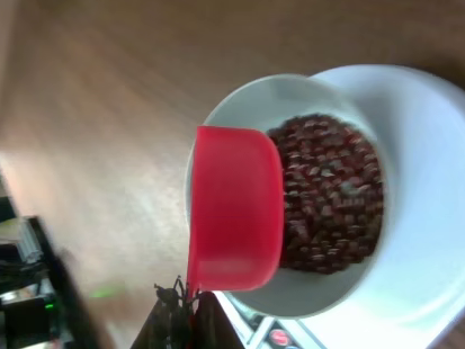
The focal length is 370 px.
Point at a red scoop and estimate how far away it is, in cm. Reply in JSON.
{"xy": [238, 213], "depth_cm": 11.0}
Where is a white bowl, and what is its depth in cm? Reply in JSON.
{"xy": [280, 97], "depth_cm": 19.9}
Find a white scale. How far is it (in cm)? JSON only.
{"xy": [370, 337], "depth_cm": 20.4}
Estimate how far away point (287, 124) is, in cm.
22.1
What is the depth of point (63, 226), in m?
0.574
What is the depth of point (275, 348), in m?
0.257
